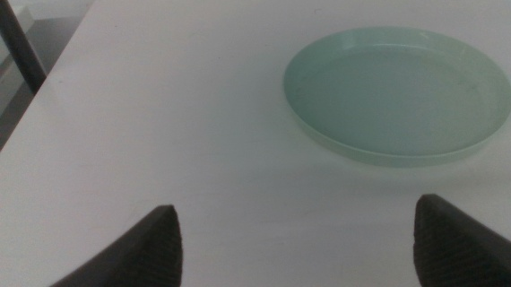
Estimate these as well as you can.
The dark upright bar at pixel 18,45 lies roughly 0.383 metres from the fingertips.
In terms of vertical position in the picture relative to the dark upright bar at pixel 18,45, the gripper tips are further down.
